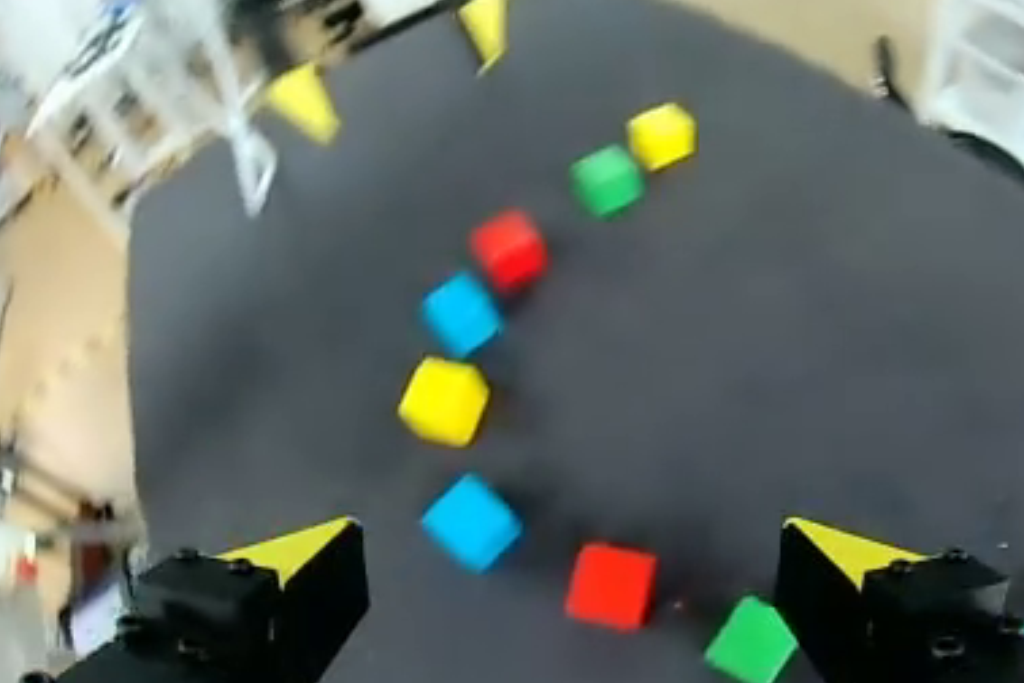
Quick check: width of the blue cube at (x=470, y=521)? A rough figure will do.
4 centimeters
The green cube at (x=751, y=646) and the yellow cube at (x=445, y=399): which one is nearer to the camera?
the green cube
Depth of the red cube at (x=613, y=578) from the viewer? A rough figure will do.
22 centimeters
